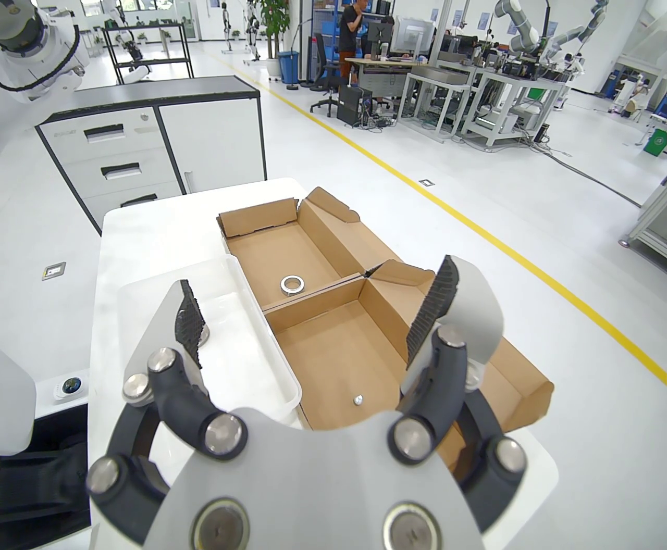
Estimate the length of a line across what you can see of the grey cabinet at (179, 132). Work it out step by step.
Actual span ≈ 77.3 cm
Opposite edges: (58, 170), (260, 108)
Span in pixels = √((260 - 58)² + (170 - 108)²) = 211 px
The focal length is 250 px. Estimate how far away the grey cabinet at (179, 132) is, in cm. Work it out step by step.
Depth = focal length · actual span / span in pixels = 250 · 77.3 / 211 = 91.6 cm
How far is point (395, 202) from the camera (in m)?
2.119
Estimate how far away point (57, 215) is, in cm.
182.9
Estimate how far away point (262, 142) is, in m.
1.091
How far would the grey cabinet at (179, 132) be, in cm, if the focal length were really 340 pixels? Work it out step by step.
Depth = focal length · actual span / span in pixels = 340 · 77.3 / 211 = 124.6 cm
